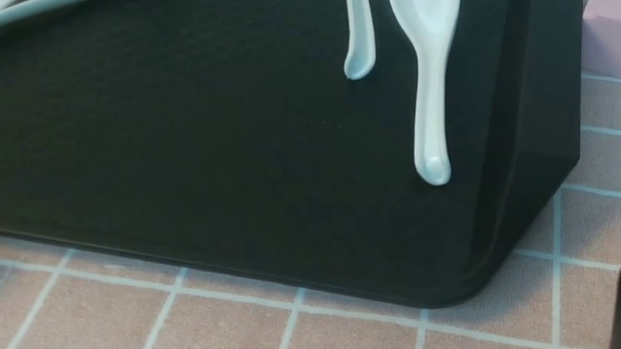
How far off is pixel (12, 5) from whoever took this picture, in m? 0.411
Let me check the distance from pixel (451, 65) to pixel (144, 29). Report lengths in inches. 6.8
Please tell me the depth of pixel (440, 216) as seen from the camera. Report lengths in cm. 29.5
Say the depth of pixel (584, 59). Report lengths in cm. 34.6
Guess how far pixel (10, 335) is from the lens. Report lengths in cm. 28.0
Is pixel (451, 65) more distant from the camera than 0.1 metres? yes
